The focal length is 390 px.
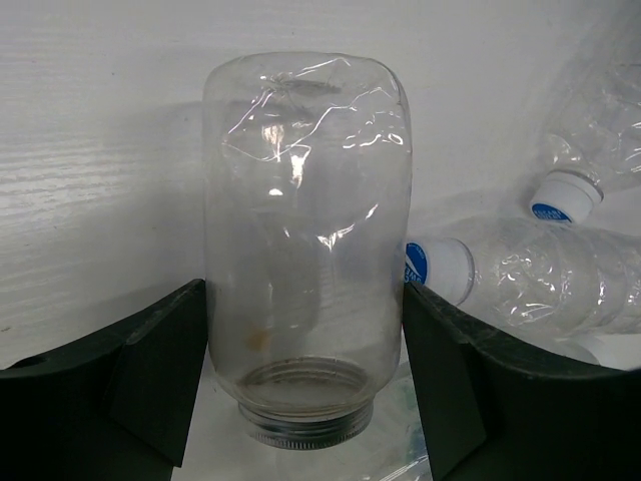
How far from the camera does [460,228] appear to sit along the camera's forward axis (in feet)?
0.734

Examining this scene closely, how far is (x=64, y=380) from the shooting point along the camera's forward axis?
65mm

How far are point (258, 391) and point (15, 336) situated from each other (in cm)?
9.0

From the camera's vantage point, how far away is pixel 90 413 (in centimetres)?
7.2

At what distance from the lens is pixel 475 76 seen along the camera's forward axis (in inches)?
8.68

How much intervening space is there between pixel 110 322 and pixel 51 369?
8.9 centimetres

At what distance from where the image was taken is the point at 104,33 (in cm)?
14.3

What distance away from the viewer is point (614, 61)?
0.273 meters

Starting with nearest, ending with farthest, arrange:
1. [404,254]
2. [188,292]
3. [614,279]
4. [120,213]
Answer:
[188,292] → [120,213] → [404,254] → [614,279]

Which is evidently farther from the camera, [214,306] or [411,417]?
[411,417]

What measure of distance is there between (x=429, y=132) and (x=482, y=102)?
4.4 centimetres

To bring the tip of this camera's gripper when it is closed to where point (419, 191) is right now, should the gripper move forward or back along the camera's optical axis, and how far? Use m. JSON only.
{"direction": "forward", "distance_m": 0.060}

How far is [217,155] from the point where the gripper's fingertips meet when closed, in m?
0.062

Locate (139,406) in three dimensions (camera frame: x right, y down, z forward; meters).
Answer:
(-0.043, 0.037, 0.091)

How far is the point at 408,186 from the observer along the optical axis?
18.8cm

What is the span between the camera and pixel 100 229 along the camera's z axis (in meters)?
0.147

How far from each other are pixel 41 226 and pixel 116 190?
0.028 m

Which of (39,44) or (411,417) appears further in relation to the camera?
(411,417)

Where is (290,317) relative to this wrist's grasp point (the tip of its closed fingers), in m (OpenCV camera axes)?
(-0.006, 0.009, -0.012)

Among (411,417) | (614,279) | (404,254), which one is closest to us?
(404,254)

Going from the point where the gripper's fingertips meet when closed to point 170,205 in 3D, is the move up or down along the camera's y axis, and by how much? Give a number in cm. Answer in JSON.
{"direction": "up", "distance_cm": 3.2}

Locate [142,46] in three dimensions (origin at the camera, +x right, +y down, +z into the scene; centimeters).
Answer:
(-6.9, -7.6, 14.9)

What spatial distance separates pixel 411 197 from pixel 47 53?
0.166 metres

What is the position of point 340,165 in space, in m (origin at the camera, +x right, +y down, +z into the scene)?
(0.007, -0.033, 0.159)

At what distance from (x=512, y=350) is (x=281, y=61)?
14.4 centimetres

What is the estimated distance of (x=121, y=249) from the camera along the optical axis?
151 mm

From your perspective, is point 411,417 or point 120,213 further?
point 411,417
